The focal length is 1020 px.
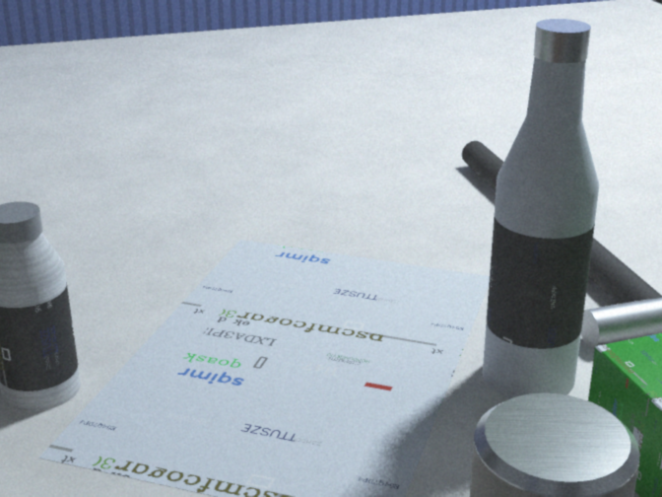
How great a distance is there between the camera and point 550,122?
56.6 centimetres

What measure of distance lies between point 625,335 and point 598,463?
0.307m

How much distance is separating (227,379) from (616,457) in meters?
0.320

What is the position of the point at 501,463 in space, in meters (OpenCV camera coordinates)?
(0.066, 0.084, 0.393)

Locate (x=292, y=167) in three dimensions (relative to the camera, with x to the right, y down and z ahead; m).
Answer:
(-0.038, -0.078, 0.982)

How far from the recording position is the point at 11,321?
601 millimetres

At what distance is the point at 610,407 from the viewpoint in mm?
570

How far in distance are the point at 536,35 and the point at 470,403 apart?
23.0 centimetres

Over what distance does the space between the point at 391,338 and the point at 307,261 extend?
5.12 inches

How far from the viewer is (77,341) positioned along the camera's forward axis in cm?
70.2

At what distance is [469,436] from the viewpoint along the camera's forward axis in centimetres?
60.4

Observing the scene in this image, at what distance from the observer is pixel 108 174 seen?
0.968 m

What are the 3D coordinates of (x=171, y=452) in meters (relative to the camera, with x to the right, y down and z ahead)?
(-0.092, 0.118, 0.593)

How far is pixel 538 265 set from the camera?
1.939ft

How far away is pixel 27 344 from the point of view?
60.9 centimetres

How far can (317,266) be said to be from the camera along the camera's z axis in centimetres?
79.8
